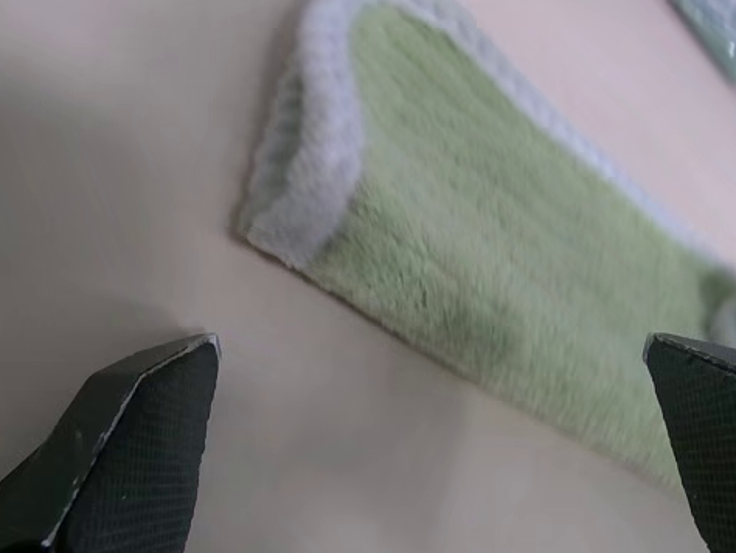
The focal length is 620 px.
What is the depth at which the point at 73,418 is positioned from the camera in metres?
0.07

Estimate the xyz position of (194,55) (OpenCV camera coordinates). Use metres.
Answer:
(-0.035, -0.045, 0.125)

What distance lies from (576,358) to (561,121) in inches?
3.78

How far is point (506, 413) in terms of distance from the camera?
5.65 inches

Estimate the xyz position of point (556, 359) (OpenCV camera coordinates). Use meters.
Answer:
(0.049, 0.022, 0.159)

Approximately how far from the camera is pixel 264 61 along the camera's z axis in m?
0.14

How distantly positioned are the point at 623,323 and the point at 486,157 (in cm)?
6.9

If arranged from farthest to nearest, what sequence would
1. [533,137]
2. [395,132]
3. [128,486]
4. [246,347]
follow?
[533,137]
[395,132]
[246,347]
[128,486]

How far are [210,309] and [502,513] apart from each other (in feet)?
0.25

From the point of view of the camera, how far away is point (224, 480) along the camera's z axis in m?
0.10

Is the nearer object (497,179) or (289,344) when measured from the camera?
(289,344)

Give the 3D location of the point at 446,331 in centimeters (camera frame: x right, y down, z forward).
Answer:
(1.8, 1.3, 13.8)

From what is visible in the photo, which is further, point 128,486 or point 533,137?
point 533,137

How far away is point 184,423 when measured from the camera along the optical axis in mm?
81

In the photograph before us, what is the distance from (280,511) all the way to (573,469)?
3.33 inches

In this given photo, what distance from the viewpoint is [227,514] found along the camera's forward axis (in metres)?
0.09

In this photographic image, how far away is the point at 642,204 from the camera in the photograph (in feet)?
0.79

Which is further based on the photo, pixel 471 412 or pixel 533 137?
pixel 533 137

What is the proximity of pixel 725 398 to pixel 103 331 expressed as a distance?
88mm

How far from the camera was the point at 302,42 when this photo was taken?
137mm

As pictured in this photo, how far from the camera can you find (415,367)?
0.428 feet

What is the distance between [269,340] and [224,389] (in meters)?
0.01

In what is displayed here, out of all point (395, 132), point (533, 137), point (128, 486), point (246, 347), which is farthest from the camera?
point (533, 137)
